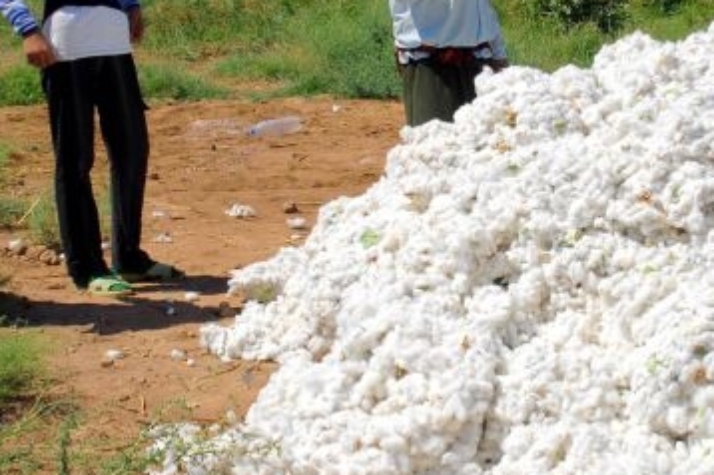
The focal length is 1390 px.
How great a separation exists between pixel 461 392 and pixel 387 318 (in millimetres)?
363

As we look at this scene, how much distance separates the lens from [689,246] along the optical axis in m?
3.39

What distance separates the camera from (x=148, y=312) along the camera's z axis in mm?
4681

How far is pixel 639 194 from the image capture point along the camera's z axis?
136 inches

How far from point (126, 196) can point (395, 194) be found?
119 centimetres

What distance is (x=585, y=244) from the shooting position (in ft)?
11.4

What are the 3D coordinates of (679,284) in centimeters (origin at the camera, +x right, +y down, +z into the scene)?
(77, 11, 328)

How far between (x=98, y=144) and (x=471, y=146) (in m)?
4.02

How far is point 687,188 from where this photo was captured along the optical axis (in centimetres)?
339

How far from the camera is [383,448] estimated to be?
10.5 ft

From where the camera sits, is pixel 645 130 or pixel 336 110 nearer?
pixel 645 130

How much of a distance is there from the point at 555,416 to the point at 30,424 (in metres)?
1.38

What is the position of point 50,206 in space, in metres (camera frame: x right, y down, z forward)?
(-1.27, -0.13, 5.93)

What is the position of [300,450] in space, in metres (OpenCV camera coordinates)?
(-0.13, 0.50, 3.31)

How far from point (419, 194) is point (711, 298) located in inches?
40.6

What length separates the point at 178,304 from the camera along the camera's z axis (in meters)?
4.75

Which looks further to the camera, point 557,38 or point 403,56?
point 557,38

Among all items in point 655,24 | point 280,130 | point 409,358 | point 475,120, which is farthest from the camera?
point 655,24

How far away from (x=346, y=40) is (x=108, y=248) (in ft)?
12.8

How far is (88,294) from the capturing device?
4901 mm

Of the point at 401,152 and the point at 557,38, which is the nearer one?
the point at 401,152

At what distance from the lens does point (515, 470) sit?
3.07 meters

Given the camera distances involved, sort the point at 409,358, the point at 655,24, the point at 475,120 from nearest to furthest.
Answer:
1. the point at 409,358
2. the point at 475,120
3. the point at 655,24
